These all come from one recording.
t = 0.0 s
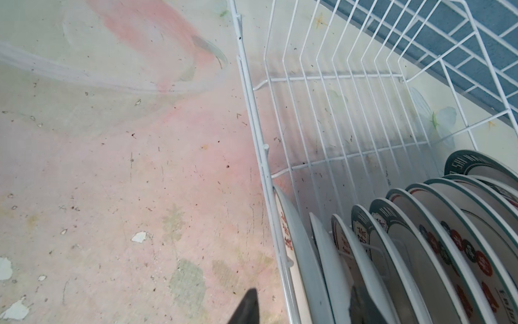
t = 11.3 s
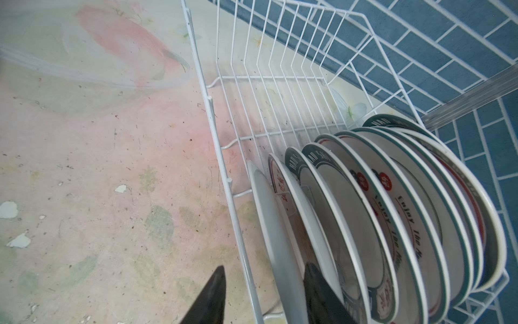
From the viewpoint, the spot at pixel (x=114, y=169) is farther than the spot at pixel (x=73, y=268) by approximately 4.1 cm.
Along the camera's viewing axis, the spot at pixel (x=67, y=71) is 25.5 cm out.
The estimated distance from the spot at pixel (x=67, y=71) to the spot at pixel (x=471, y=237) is 49.2 cm.
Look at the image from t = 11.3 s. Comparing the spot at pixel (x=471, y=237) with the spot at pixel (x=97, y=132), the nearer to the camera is the spot at pixel (x=471, y=237).
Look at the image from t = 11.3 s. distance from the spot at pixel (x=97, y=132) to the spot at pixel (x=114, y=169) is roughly 5.4 cm
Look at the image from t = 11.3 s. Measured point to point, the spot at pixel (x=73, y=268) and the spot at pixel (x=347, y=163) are 29.9 cm apart.
